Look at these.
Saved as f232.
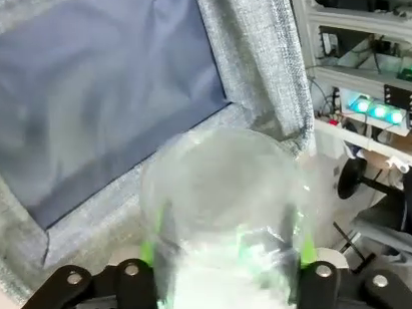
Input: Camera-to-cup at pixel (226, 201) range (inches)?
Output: Roughly 4.5 in.
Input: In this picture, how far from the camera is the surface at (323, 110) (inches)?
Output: Roughly 79.4 in.
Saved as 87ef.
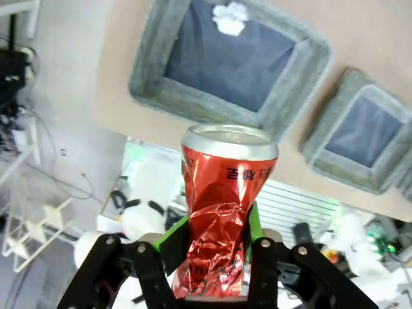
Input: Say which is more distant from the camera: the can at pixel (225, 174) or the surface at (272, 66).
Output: The surface at (272, 66).
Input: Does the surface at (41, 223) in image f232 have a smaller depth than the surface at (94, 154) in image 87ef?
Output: Yep.
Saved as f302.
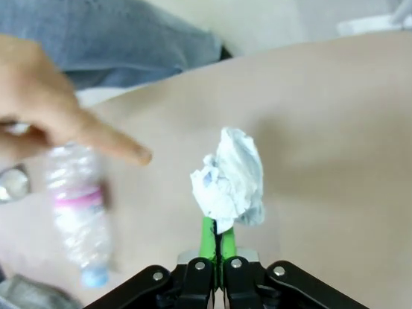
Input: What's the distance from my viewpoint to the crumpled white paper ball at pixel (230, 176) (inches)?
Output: Roughly 5.4 in.
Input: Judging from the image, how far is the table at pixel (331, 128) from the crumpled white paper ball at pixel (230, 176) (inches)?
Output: Roughly 3.6 in.
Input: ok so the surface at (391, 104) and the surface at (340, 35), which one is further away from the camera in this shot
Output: The surface at (340, 35).
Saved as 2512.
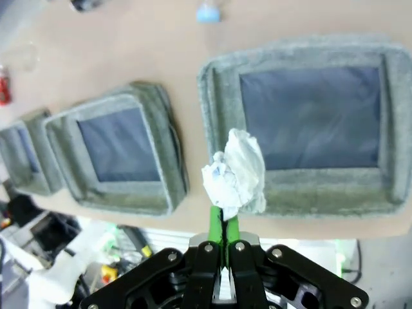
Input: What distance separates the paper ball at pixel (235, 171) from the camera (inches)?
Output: Roughly 5.4 in.
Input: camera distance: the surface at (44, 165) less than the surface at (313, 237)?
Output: Nope.
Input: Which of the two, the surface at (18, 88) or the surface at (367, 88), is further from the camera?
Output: The surface at (18, 88).
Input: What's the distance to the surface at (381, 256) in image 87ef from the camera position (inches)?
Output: Roughly 69.2 in.
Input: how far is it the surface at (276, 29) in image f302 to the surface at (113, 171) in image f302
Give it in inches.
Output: Roughly 37.8 in.
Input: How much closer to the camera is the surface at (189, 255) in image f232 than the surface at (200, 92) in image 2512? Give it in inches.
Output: 7.4 in.
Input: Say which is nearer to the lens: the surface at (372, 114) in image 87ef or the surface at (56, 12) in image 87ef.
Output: The surface at (372, 114) in image 87ef.
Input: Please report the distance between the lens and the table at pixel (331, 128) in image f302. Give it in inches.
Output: Roughly 7.1 in.
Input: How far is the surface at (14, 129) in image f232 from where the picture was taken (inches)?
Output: Roughly 9.7 in.
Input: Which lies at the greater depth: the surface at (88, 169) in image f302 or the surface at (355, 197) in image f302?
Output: The surface at (88, 169) in image f302.
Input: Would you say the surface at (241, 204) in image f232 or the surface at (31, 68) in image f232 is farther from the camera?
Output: The surface at (31, 68) in image f232.
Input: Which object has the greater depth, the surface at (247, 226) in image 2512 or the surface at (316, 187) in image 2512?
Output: The surface at (247, 226) in image 2512.
